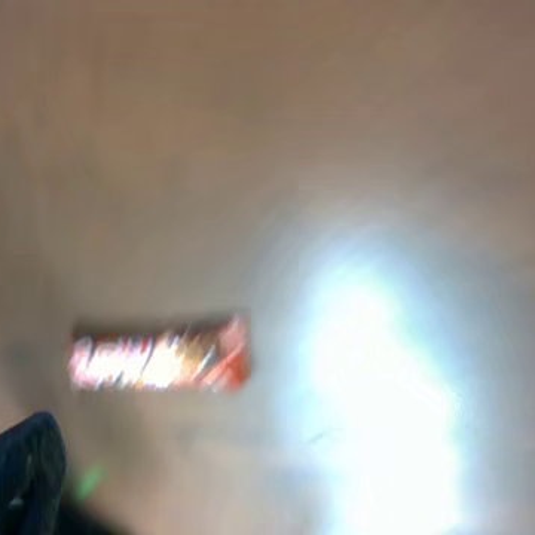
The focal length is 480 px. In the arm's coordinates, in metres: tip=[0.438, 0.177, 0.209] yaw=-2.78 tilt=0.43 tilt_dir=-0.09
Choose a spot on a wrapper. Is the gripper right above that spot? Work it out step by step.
Wrapper: at (187, 355)
Spot straight below the gripper: (435, 244)
Offset right in the picture ~ -0.184 m
Offset up in the picture ~ -0.107 m
Picture right, in the arm's axes = (cos(yaw), sin(yaw)) = (cos(-2.78), sin(-2.78)) = (-0.935, -0.354)
Picture up, in the arm's axes = (-sin(yaw), cos(yaw)) = (0.354, -0.935)
Move = offset right * picture right + offset up * picture up = -0.184 * (-0.935, -0.354) + (-0.107) * (0.354, -0.935) = (0.134, 0.165) m
Goal = tip + move = (0.438, 0.177) + (0.134, 0.165) = (0.572, 0.342) m
Distance to move = sqrt(0.134**2 + 0.165**2) = 0.213 m
Lined up (within 0.02 m)? 0.213 >= 0.02, so no
